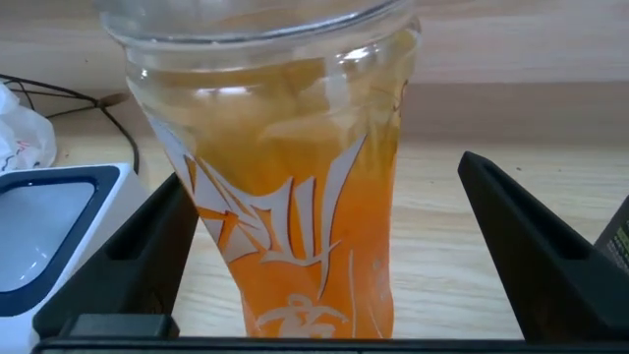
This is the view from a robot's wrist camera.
The surface at [613, 16] and the surface at [558, 154] are 17.4 cm apart.
Straight-line distance, the surface at [567, 162] to the surface at [16, 298]: 37.1 cm.
In the real scene, the surface at [475, 302] and the surface at [601, 136] are separated by 22.8 cm, point to point.
Between the surface at [475, 302] and the surface at [613, 16], the one lying at greater depth is the surface at [613, 16].
Between the surface at [496, 44] and the surface at [601, 136], the one closer to the camera is the surface at [601, 136].
The depth of the surface at [558, 154] is 27.3 cm.
